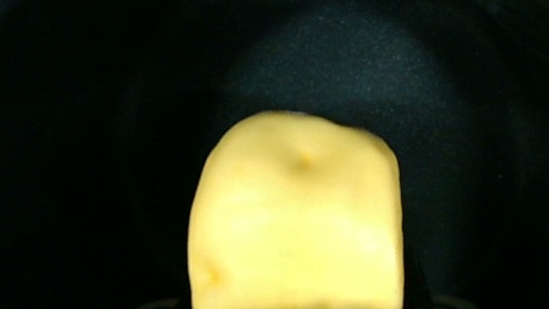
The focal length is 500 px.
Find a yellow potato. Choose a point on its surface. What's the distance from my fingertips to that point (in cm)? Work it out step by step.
Where the fingertips would meet: pixel (313, 271), depth ≈ 16.4 cm
Yellow potato: pixel (296, 235), depth ≈ 10.9 cm
Ahead = object depth - fingertip depth = 10.9 - 16.4 = -5.5 cm
Right of the fingertips ≈ 0.0 cm
Down from the fingertips ≈ -2.8 cm
Distance = √(ahead² + right² + down²) = √((-5.5)² + 0.0² + (-2.8)²) = 6.2 cm
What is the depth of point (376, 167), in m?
0.121
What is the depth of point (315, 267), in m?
0.108
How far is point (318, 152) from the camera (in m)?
0.118
